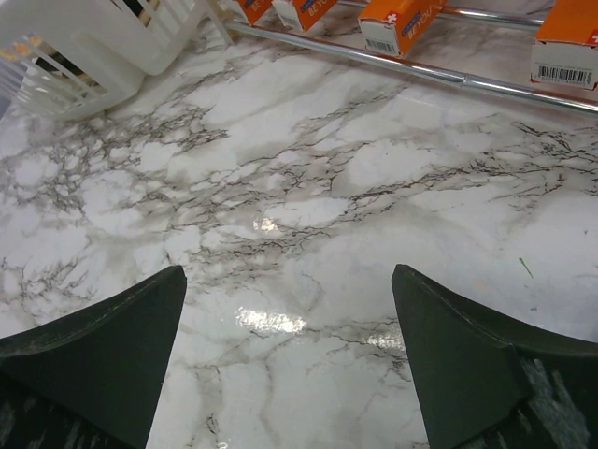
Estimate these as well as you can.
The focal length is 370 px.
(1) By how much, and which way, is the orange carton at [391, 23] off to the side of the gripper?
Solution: For the fingers to line up with the orange carton at [391, 23], the hand should shift 7.2 centimetres right.
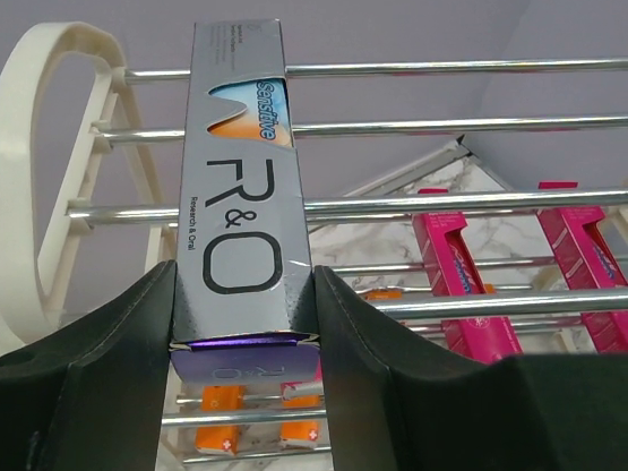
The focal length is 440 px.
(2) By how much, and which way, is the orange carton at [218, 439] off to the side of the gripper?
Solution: For the fingers to line up with the orange carton at [218, 439], the hand should shift 4.1 centimetres left.
